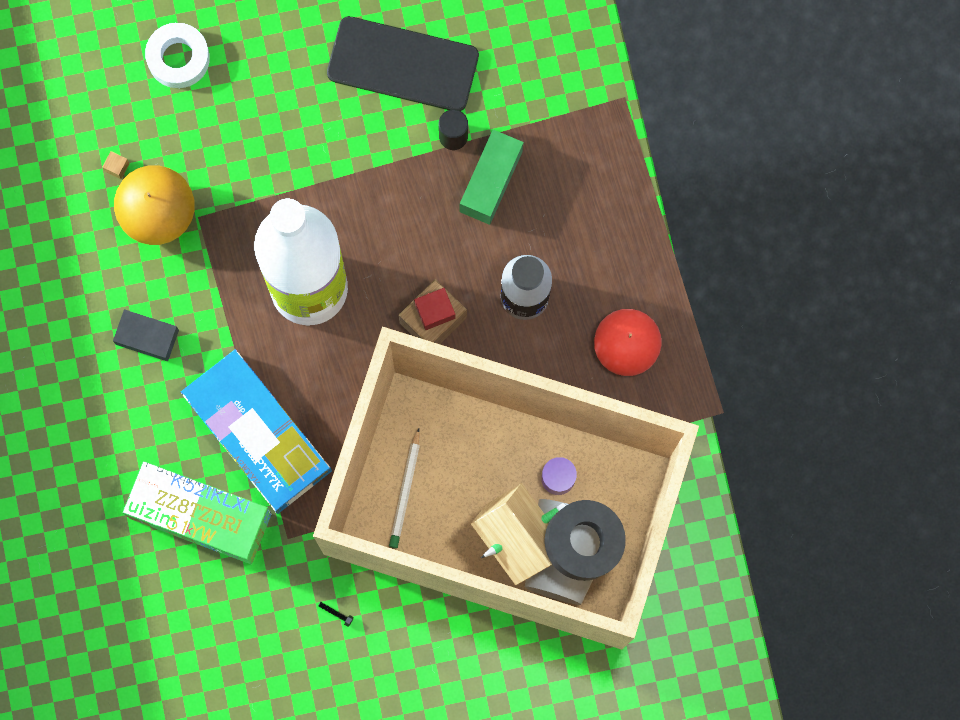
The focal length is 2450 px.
* **Euclidean distance the phone at 402,63 to the bottle at 526,287:** 0.3 meters.
* **viewer distance to the phone at 402,63:** 2.4 meters.
* **depth to the cylinder at 558,476:** 2.3 meters.
* **line length the point at 111,179 to the cylinder at 558,476:** 0.5 meters.
* **3D dist the point at 377,78 to the point at 630,417:** 0.5 meters.
* **lens-to-point at 351,84 distance:** 2.4 meters.
